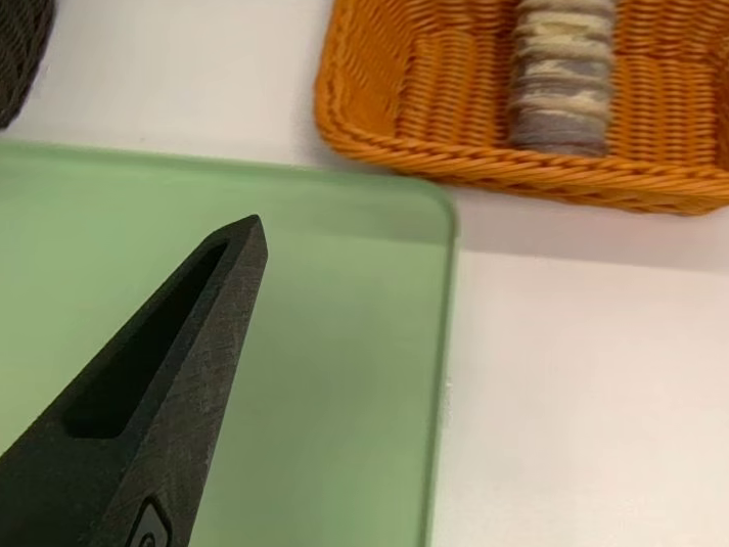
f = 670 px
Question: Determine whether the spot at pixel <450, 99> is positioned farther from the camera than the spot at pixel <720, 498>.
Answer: yes

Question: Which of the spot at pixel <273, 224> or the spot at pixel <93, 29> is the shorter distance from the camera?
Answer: spot at pixel <273, 224>

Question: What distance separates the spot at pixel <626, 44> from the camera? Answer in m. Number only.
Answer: 0.461

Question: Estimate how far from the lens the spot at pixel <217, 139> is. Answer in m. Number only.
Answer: 0.479

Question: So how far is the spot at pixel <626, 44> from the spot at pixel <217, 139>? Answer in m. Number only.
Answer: 0.301

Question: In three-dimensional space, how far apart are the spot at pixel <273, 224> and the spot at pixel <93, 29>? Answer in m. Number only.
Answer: 0.228

